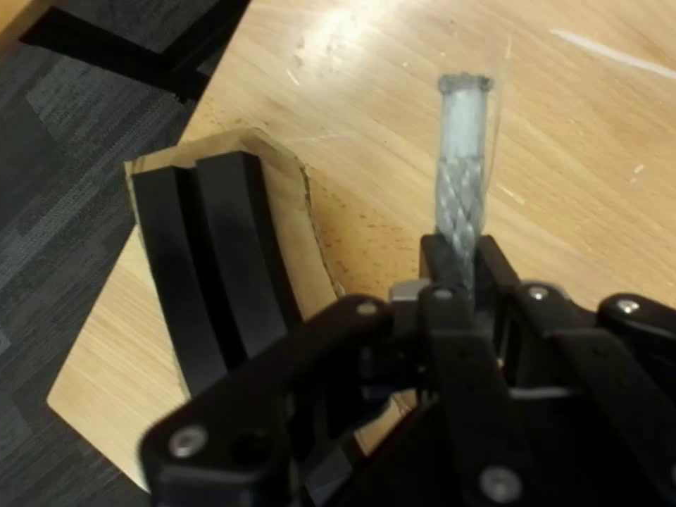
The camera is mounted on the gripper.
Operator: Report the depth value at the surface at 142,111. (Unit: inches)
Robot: 56.5 inches, roughly.
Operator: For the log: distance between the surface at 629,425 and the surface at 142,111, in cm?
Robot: Looks like 153.1 centimetres.
